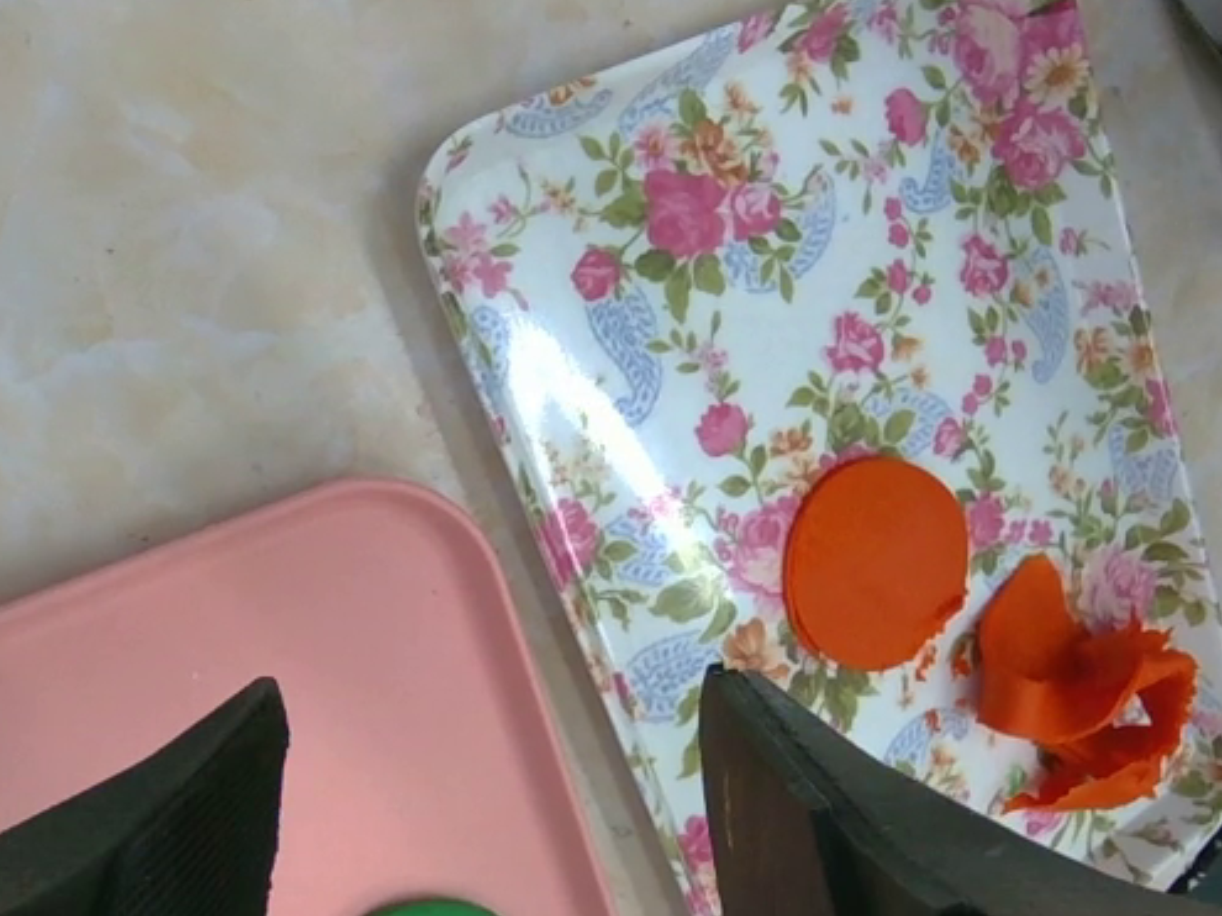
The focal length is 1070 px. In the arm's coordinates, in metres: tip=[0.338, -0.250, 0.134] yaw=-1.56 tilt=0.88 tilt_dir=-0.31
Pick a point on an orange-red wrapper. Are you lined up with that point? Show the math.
Orange-red wrapper: at (872, 564)
Where the gripper would land, going straight down: (340, 620)
Error right in the image: about 0.155 m
Error up in the image: about 0.010 m
Image right, in the arm's axes = (cos(yaw), sin(yaw)) = (cos(-1.56), sin(-1.56)) = (0.011, -1.000)
Image up, in the arm's axes = (-sin(yaw), cos(yaw)) = (1.000, 0.011)
Move = error right * image right + error up * image up = 0.155 * (0.011, -1.000) + 0.010 * (1.000, 0.011) = (0.012, -0.155) m
Target = tip + move = (0.338, -0.250) + (0.012, -0.155) = (0.350, -0.405) m
Length of the move = sqrt(0.012^2 + (-0.155)^2) = 0.155 m
Lined up (within 0.02 m)? 0.155 >= 0.02, so no
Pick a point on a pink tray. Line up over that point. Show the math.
Pink tray: at (396, 672)
Where the gripper would land, going straight down: (340, 620)
Error right in the image: about 0.014 m
Error up in the image: about -0.013 m
Image right, in the arm's axes = (cos(yaw), sin(yaw)) = (cos(-1.56), sin(-1.56)) = (0.011, -1.000)
Image up, in the arm's axes = (-sin(yaw), cos(yaw)) = (1.000, 0.011)
Move = error right * image right + error up * image up = 0.014 * (0.011, -1.000) + (-0.013) * (1.000, 0.011) = (-0.013, -0.014) m
Target = tip + move = (0.338, -0.250) + (-0.013, -0.014) = (0.325, -0.264) m
Length of the move = sqrt((-0.013)^2 + (-0.014)^2) = 0.019 m
Lined up already (within 0.02 m)? 0.019 < 0.02, so yes
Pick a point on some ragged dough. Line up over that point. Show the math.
Ragged dough: at (1080, 690)
Where the gripper would land, going straight down: (340, 620)
Error right in the image: about 0.226 m
Error up in the image: about -0.028 m
Image right, in the arm's axes = (cos(yaw), sin(yaw)) = (cos(-1.56), sin(-1.56)) = (0.011, -1.000)
Image up, in the arm's axes = (-sin(yaw), cos(yaw)) = (1.000, 0.011)
Move = error right * image right + error up * image up = 0.226 * (0.011, -1.000) + (-0.028) * (1.000, 0.011) = (-0.026, -0.226) m
Target = tip + move = (0.338, -0.250) + (-0.026, -0.226) = (0.312, -0.476) m
Length of the move = sqrt((-0.026)^2 + (-0.226)^2) = 0.227 m
Lined up already (within 0.02 m)? 0.227 >= 0.02, so no
